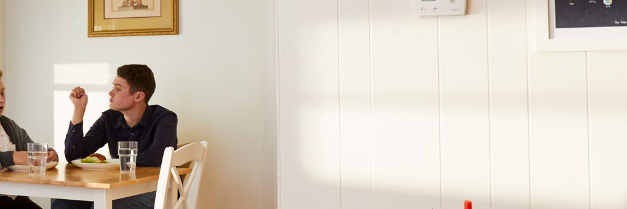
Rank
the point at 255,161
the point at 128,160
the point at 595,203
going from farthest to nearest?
the point at 255,161, the point at 128,160, the point at 595,203

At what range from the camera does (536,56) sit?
2007mm

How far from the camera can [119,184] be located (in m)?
2.77

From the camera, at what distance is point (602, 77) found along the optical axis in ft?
6.47

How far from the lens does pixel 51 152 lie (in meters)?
3.30

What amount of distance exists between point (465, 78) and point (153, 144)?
194cm

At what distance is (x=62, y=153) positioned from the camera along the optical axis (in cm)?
432

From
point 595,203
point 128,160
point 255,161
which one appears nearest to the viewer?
point 595,203

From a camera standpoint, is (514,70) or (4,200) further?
(4,200)

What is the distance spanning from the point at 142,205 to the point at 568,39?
2065mm

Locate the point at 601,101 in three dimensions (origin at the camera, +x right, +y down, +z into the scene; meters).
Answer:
(0.60, 0.00, 1.97)

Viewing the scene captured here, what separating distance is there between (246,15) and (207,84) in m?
0.38

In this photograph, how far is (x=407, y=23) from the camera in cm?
207

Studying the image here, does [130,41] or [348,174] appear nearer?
[348,174]

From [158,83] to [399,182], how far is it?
2.36m

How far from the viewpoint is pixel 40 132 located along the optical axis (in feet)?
14.3

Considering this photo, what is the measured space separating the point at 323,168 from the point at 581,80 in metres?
0.60

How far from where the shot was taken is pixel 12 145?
350 centimetres

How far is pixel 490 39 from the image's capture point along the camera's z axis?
203 centimetres

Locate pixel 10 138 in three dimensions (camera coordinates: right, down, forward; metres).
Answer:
(-1.29, 0.14, 3.50)

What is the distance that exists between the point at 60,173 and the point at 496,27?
1.73m

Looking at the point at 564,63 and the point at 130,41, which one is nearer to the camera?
the point at 564,63

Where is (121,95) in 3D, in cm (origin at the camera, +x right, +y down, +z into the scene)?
(-85, -4, 374)
